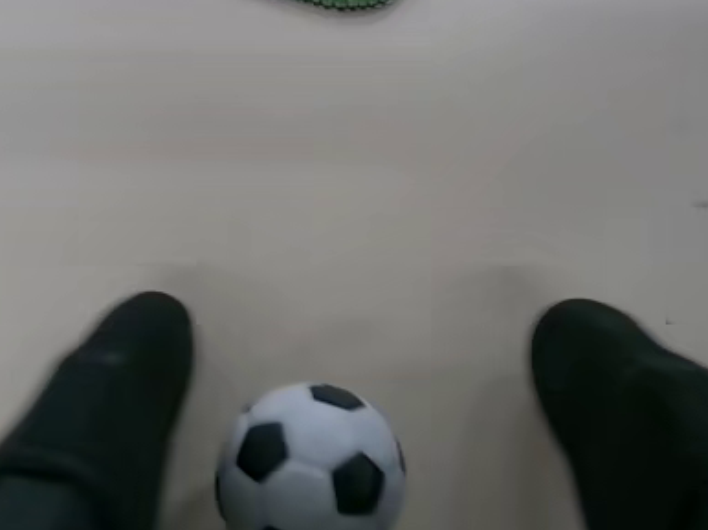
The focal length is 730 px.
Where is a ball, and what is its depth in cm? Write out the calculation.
Position in the image: (310, 477)
Edges: (215, 481), (406, 481)
Apparent size = 406 - 215 = 191 px
Actual size ≈ 2.3 cm
Distance from the camera = focal length · actual size / apparent size = 730 · 2.3 / 191 = 8.8 cm
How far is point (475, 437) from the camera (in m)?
0.105
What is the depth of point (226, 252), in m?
0.127
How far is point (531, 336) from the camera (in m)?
0.111
